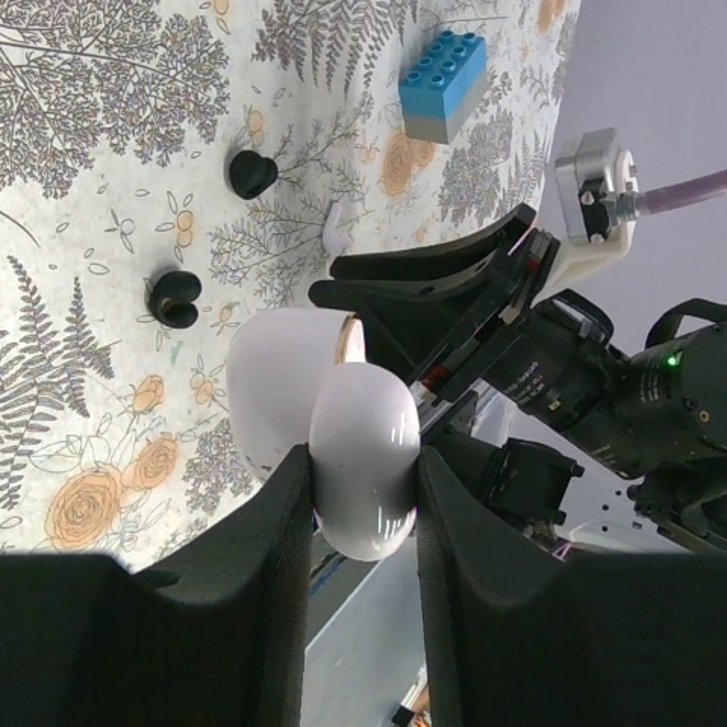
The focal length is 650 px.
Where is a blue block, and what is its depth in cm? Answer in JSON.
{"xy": [449, 68], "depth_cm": 40.4}
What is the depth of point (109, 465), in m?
0.29
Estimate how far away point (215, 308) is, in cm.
32.4
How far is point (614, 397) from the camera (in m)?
0.33
